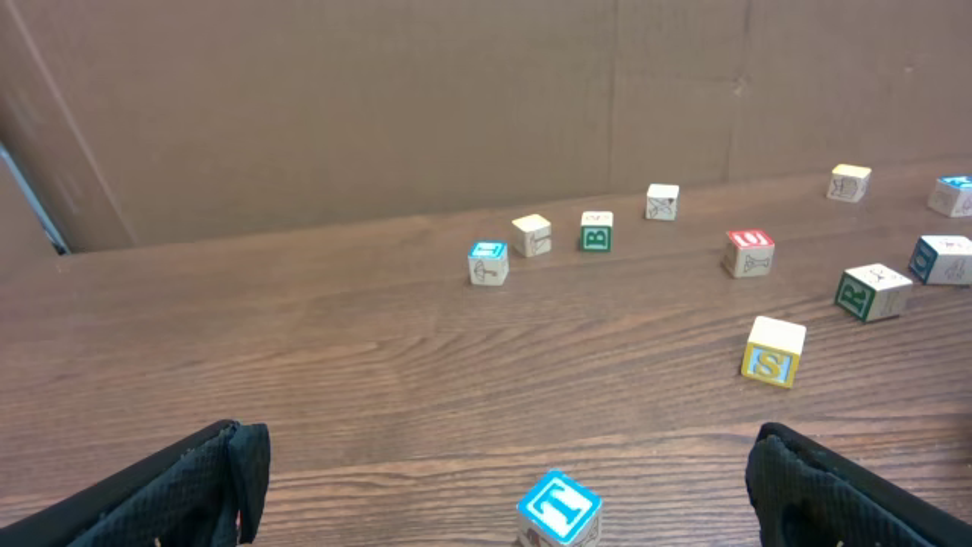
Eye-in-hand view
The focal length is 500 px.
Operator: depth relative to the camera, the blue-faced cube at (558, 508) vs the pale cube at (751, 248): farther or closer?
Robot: Closer
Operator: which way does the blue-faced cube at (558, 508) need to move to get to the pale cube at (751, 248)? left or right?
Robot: Right
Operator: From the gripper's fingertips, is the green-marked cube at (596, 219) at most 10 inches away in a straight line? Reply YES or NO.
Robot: NO
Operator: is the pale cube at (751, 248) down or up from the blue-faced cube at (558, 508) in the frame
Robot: Up
